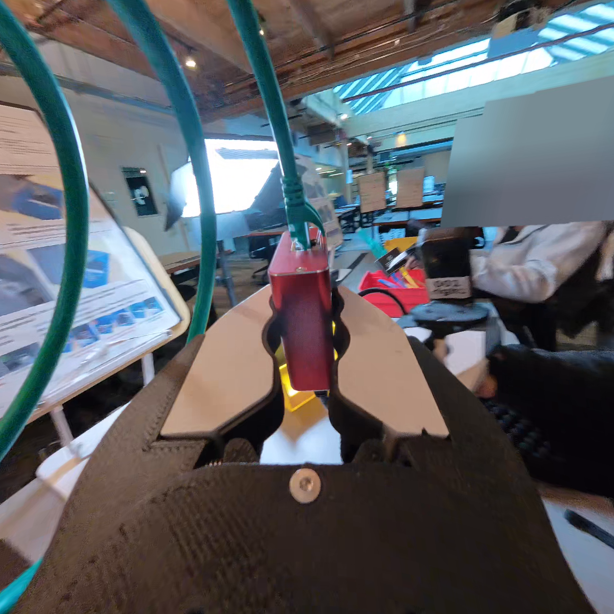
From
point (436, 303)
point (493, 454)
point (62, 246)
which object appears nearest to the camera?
point (493, 454)

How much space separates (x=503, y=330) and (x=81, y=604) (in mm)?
803

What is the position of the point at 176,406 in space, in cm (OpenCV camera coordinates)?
(-3.4, 2.6, 6.9)

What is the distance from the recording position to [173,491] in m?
0.05

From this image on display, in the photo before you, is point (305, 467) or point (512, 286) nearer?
point (305, 467)

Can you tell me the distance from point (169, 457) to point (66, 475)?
0.55 meters

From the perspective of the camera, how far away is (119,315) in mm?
437

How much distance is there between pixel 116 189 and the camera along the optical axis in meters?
4.24

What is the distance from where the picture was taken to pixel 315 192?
1233 millimetres

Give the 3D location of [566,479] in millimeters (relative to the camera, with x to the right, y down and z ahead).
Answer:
(306, 202, 306)

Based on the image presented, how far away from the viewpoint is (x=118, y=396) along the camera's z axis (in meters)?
1.76

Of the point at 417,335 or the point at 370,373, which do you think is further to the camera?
the point at 417,335

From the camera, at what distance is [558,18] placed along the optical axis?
3823 mm

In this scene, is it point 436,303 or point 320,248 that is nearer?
point 320,248

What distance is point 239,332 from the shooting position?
0.311 ft

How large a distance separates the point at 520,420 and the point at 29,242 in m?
0.76

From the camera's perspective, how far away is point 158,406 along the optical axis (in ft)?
0.22

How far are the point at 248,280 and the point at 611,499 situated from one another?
4.14 meters

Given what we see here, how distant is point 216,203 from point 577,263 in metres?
1.06

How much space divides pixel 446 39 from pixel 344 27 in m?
1.52

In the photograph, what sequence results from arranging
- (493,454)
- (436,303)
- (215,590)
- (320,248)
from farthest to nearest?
(436,303) → (320,248) → (493,454) → (215,590)

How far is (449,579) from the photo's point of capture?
1.55 inches

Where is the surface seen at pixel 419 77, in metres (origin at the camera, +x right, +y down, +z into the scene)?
(2.161, -4.416, 4.992)
